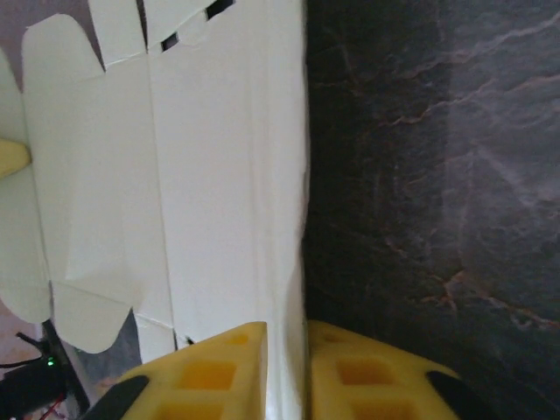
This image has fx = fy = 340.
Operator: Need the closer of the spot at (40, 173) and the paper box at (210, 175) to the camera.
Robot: the paper box at (210, 175)
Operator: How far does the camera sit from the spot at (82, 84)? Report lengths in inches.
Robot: 7.6 inches
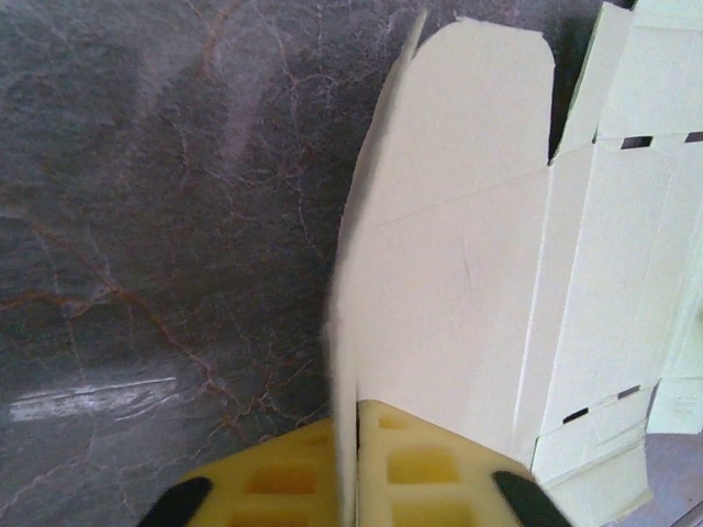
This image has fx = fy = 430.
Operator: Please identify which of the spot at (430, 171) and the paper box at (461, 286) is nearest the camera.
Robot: the spot at (430, 171)
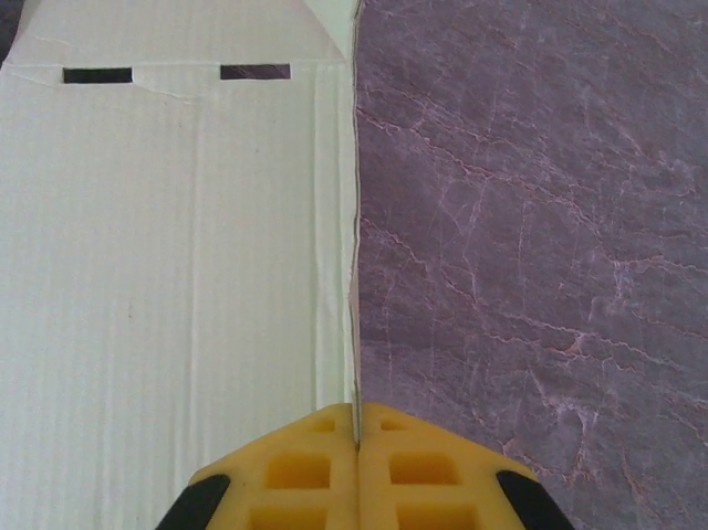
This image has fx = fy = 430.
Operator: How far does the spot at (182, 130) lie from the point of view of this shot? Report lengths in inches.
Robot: 5.3 inches
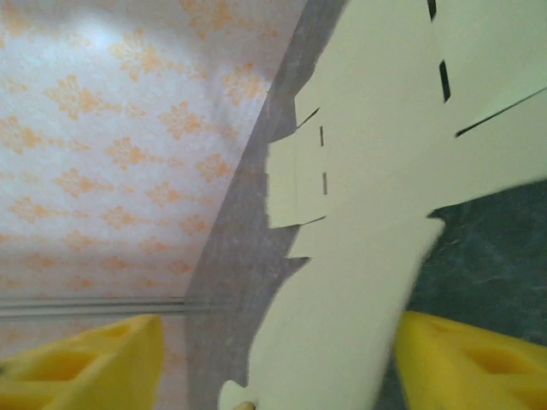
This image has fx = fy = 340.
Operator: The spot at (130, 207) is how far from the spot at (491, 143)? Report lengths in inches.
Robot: 20.1 inches
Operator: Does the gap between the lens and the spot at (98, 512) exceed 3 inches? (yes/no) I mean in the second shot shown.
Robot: yes
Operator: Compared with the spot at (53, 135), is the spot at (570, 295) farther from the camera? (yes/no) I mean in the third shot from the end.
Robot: yes
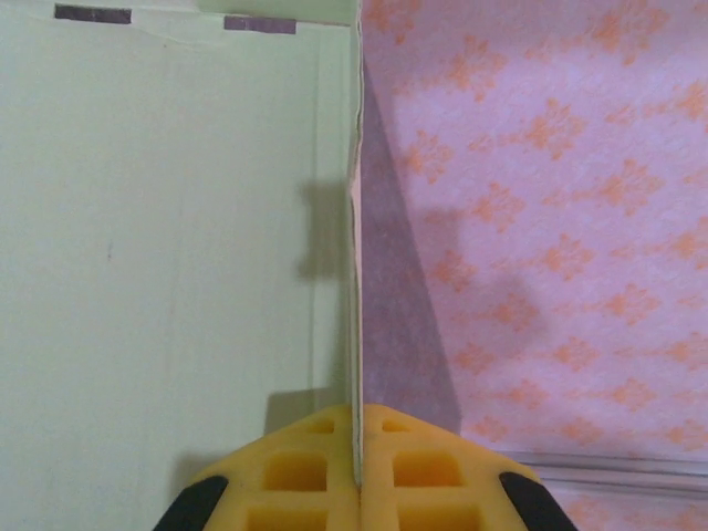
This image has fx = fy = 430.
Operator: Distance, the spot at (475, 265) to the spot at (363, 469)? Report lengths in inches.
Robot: 18.2 inches
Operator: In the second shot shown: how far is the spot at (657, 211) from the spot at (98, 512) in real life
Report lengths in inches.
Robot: 9.9 inches
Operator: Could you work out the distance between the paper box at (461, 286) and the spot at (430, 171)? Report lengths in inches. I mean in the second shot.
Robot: 1.7 inches
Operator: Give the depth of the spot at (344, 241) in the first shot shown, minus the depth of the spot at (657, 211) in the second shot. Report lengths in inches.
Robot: -4.2 inches
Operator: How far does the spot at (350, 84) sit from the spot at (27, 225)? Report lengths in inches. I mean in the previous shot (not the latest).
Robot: 21.2 inches
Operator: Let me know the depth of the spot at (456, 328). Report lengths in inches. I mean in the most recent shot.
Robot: 22.2 inches
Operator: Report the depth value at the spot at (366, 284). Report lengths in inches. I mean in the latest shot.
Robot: 14.0 inches
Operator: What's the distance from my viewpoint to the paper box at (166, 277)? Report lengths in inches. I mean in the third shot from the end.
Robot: 5.0 inches
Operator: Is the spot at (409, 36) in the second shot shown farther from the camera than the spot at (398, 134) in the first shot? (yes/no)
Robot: yes
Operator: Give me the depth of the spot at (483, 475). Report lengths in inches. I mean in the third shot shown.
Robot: 2.5 inches
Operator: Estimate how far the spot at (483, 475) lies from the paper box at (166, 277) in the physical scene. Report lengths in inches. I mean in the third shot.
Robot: 4.0 inches
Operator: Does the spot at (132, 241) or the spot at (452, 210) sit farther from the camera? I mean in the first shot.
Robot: the spot at (132, 241)
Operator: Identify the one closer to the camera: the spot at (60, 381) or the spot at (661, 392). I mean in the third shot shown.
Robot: the spot at (60, 381)
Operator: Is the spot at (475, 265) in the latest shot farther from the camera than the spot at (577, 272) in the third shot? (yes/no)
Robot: yes
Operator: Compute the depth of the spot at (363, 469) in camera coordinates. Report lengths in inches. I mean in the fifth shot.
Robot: 2.6 inches
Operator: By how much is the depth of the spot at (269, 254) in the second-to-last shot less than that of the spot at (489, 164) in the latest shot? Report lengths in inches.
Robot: 2.6 inches
